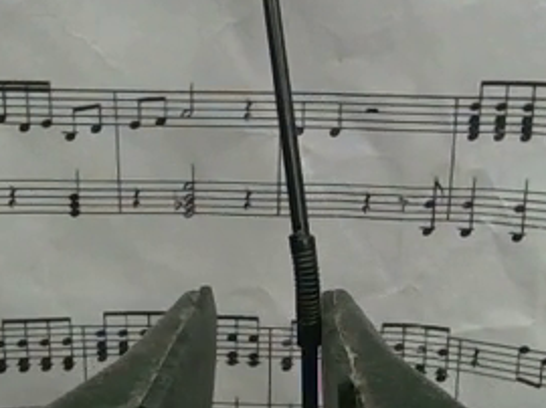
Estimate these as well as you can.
Along the camera's viewing axis, the spot at pixel (178, 120) is 162 mm out.
The camera sees the spot at pixel (51, 372) at a depth of 178 mm.
From the viewpoint of this photo, the spot at pixel (217, 247) is 170 mm away.
Relative to the camera, the spot at pixel (231, 308) sits at a depth of 173 mm.
The distance from the camera to the spot at pixel (447, 152) comes out to 161 mm.
Going straight from the spot at pixel (33, 354) to the spot at pixel (231, 308) covers 46 mm.
The range from the camera to the spot at pixel (241, 134) is 163 mm.
